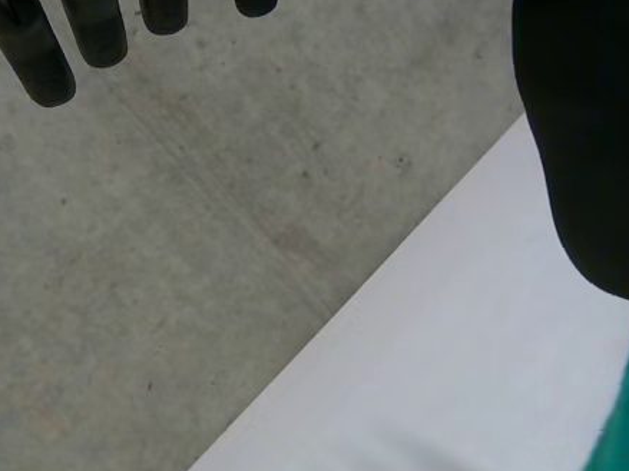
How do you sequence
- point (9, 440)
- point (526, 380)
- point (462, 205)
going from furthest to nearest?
point (462, 205)
point (9, 440)
point (526, 380)

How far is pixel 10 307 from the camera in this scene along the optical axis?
0.581 m

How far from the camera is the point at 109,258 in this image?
0.620 meters

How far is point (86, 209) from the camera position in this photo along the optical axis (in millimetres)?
613

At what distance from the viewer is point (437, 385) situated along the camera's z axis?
0.421 m

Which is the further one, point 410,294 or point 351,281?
point 351,281

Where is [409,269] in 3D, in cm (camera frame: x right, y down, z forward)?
(10.6, 3.9, 64.6)

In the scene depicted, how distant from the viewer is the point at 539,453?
1.014 feet

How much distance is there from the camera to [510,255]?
50.2cm

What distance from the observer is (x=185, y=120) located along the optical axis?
65.7 cm

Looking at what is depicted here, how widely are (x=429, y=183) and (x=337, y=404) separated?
367 millimetres

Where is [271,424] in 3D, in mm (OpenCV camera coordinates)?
(-44, 193, 573)

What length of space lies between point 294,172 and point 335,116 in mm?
94

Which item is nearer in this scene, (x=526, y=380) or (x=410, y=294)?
(x=526, y=380)

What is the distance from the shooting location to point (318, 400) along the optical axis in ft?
1.769

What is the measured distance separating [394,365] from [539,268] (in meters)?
0.143

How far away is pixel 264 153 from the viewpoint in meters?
0.690

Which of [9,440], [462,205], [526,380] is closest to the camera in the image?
[526,380]

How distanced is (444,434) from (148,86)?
49.4cm

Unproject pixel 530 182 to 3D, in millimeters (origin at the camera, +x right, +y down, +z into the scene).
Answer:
(223, -55, 598)

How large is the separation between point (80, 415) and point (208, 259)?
0.223 meters

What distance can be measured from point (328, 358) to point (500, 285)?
0.686 feet

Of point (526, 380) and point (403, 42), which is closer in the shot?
point (526, 380)
